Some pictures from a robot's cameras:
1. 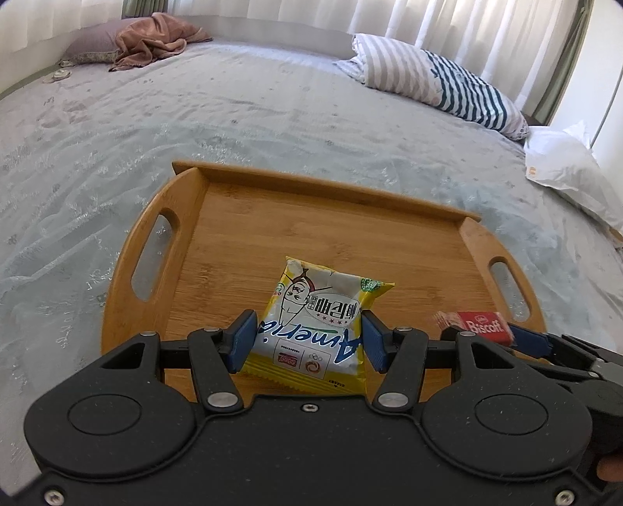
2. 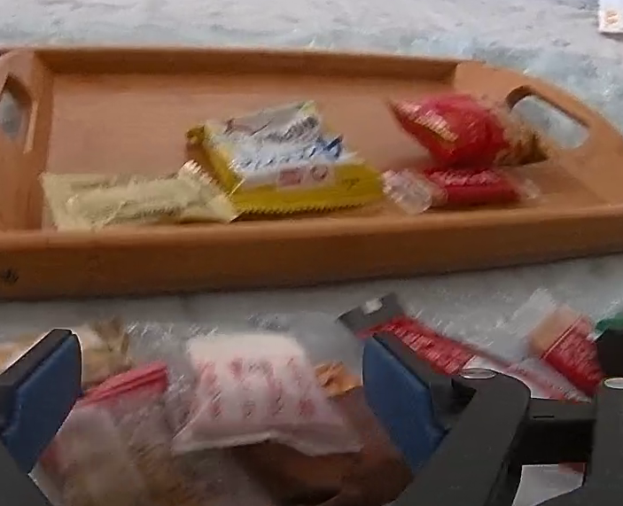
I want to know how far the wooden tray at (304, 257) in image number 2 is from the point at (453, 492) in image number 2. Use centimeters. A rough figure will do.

about 18 centimeters

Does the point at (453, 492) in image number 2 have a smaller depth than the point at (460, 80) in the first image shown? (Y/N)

Y

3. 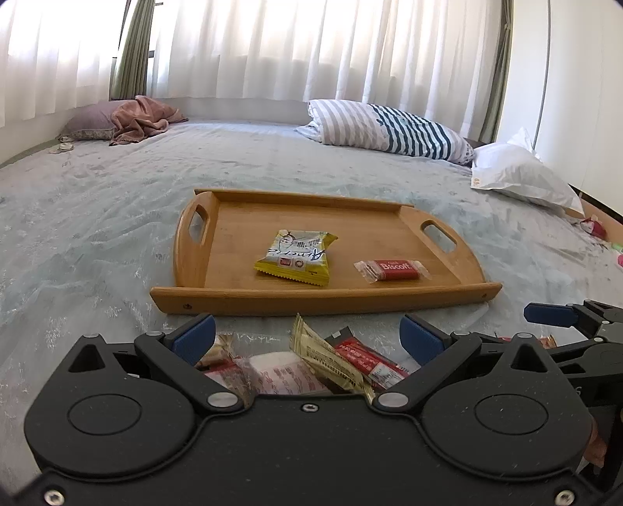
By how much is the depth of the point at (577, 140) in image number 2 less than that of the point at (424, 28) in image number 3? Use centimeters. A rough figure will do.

93 centimeters

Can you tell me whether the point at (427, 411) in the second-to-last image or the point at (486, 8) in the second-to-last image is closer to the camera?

the point at (427, 411) in the second-to-last image

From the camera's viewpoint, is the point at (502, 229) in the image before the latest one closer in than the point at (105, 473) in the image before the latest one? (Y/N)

N

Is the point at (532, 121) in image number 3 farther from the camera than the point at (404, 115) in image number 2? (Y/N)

Y

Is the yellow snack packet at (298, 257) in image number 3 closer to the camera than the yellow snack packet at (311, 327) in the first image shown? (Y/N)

N

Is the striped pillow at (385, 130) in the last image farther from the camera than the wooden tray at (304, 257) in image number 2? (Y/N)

Y

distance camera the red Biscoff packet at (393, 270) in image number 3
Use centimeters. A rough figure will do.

about 31 centimeters

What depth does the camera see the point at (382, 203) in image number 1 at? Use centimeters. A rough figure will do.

about 31 centimeters

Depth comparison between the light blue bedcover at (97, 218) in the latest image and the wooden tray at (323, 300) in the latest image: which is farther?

the light blue bedcover

